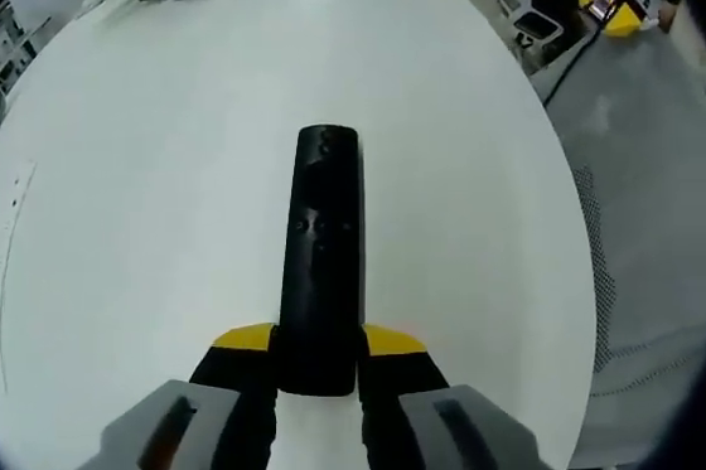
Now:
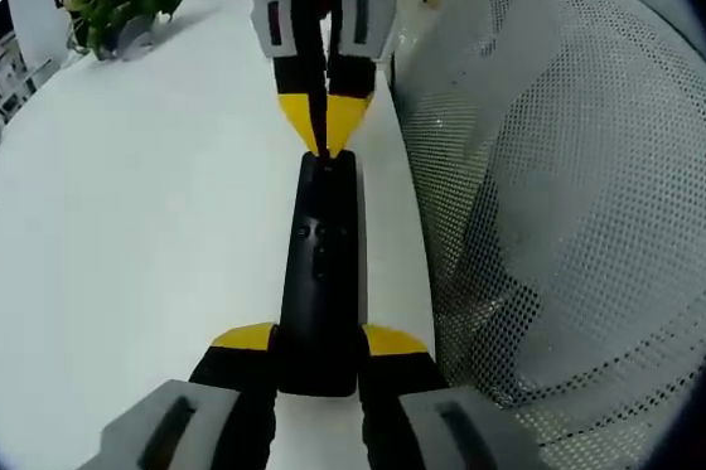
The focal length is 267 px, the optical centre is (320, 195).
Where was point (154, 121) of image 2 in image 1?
[311, 87]
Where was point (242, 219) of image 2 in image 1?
[497, 235]
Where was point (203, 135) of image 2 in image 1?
[408, 122]
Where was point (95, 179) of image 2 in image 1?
[243, 173]
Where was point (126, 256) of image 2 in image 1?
[382, 296]
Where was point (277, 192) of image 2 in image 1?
[512, 205]
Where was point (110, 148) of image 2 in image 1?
[245, 120]
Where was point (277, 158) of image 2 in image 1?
[498, 165]
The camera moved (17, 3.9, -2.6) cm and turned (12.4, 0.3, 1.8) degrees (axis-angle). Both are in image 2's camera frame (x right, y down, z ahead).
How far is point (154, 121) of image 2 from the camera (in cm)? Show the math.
Match in image 1: (311, 87)
Lens distortion: too large to triangulate
Depth ~ 24.1 cm
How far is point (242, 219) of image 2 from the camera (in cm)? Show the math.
Match in image 1: (497, 235)
Lens distortion: too large to triangulate
Depth ~ 16.7 cm
